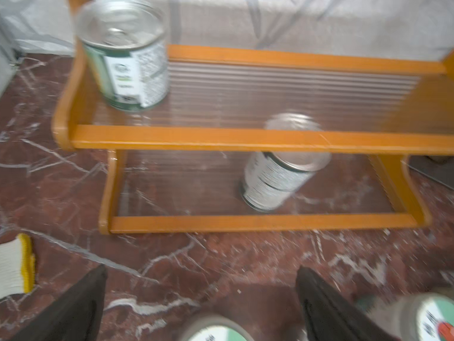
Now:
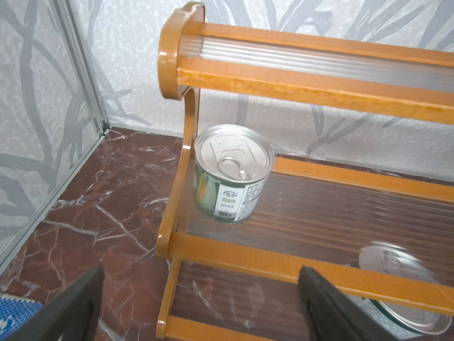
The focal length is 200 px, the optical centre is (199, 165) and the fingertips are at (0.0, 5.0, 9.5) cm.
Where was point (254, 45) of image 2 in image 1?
out of view
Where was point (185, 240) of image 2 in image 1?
[89, 129]
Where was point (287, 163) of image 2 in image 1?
[204, 51]
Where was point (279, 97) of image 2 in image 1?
out of view
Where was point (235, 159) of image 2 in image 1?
[123, 30]
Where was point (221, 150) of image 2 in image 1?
[107, 23]
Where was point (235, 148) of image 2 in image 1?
[122, 20]
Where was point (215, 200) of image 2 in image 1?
[110, 80]
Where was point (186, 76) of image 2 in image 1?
out of view
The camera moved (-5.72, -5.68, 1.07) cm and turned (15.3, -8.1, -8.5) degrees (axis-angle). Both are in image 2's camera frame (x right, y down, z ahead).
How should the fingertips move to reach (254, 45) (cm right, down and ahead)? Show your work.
Match in image 1: out of view, so can't triangulate
Depth by eye ~ 16.6 cm
Right of the camera ~ 4.6 cm
Down from the camera ~ -9.3 cm
From the fingertips = (right, down, depth) - fingertips = (4.6, -9.3, 16.6) - (0.0, 5.0, 9.5) = (4.6, -14.3, 7.1) cm
Would closing now pinch that exact spot? no
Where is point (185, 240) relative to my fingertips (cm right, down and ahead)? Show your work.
Match in image 1: (89, 129)
Lens distortion: small, but non-square pixels can throw off triangulation
Depth by eye ~ 18.4 cm
Right of the camera ~ -1.3 cm
Down from the camera ~ 6.5 cm
From the fingertips = (right, down, depth) - fingertips = (-1.3, 6.5, 18.4) - (0.0, 5.0, 9.5) = (-1.3, 1.5, 8.9) cm
Would closing now pinch that exact spot? no
